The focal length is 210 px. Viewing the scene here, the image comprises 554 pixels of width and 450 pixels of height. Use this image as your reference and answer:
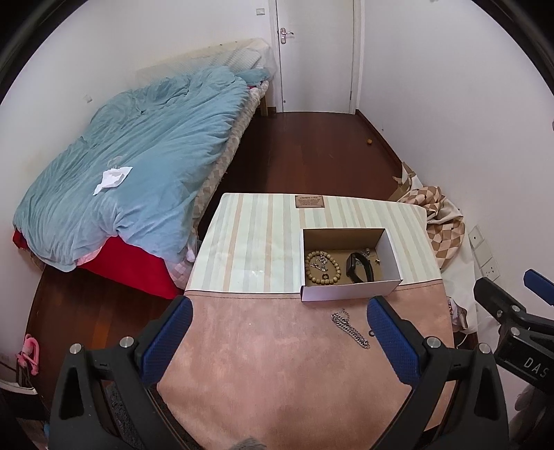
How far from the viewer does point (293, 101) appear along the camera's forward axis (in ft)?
6.81

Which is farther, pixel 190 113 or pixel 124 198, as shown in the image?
pixel 190 113

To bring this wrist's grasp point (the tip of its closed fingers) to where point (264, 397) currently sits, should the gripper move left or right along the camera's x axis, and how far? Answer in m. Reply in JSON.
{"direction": "left", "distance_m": 0.024}

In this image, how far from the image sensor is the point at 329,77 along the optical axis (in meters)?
1.80

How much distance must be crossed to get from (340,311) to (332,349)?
0.07 m

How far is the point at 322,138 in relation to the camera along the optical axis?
1710 mm

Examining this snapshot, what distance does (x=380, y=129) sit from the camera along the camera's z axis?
5.242ft

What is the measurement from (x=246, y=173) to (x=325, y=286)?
122.9cm

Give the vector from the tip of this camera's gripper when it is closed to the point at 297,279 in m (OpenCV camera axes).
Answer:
(0.038, 0.054, 0.282)

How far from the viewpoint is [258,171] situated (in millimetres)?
1415

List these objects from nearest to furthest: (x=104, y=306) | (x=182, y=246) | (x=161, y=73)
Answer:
(x=182, y=246), (x=104, y=306), (x=161, y=73)

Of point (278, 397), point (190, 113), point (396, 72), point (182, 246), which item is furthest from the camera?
point (396, 72)

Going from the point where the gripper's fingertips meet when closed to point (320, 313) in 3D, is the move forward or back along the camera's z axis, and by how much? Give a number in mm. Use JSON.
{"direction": "forward", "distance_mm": 236}

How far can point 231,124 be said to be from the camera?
31.73 inches

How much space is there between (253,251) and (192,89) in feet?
5.13

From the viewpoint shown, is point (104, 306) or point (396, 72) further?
point (396, 72)

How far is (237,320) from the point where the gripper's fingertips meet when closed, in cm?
27.5

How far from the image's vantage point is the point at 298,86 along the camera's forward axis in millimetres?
1922

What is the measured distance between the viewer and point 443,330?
0.31m

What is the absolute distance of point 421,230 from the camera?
1.550 ft

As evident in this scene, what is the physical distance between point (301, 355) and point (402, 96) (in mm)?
1667

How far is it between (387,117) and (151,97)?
6.707ft

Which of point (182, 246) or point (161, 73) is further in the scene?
point (161, 73)

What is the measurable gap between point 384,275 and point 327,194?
0.91m

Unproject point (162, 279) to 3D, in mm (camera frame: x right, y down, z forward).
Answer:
(-348, 133, 560)

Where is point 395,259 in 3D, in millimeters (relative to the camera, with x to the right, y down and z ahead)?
(214, 46, 348)

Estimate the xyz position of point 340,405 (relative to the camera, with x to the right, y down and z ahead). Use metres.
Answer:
(0.101, 0.281, 0.255)
